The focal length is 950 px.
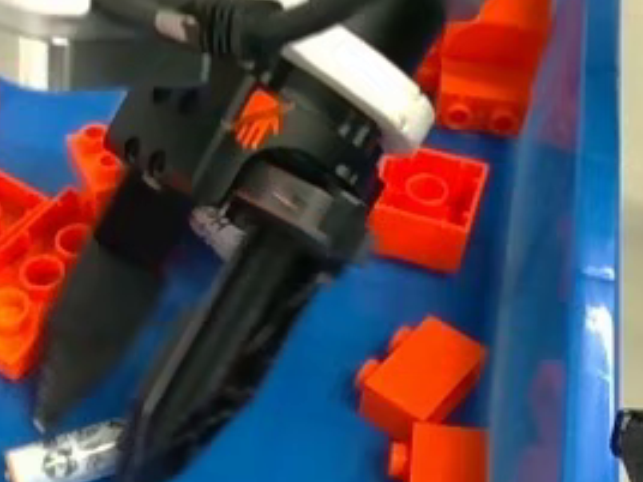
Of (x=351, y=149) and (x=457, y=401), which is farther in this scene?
(x=457, y=401)

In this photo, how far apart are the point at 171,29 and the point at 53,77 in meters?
0.023

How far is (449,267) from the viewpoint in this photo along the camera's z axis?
277 mm

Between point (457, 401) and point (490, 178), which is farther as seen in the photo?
point (490, 178)

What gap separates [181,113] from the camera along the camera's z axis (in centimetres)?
20.2

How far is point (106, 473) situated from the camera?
0.724 feet

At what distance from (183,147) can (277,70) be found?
0.025 m

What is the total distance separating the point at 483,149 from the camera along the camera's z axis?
1.055 feet

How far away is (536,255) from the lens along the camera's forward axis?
25.0cm

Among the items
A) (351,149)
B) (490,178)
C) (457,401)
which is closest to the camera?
(351,149)

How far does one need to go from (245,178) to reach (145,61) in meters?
0.034

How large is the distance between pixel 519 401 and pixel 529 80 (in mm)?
141

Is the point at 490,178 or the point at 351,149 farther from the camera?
the point at 490,178

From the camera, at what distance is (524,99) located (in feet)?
1.057

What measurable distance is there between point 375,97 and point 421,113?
0.012 meters

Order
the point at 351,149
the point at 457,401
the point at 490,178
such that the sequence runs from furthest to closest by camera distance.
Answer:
the point at 490,178, the point at 457,401, the point at 351,149

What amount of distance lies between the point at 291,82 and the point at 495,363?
9.7 centimetres

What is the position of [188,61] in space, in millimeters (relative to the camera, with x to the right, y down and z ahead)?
(-26, -34, 185)

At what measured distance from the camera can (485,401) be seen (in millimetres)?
244

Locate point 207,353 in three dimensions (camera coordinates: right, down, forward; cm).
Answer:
(-2.6, 2.6, 21.0)

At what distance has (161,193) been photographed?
8.89 inches

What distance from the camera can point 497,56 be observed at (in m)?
0.331

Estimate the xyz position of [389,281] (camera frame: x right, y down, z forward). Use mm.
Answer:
(19, 12, 276)
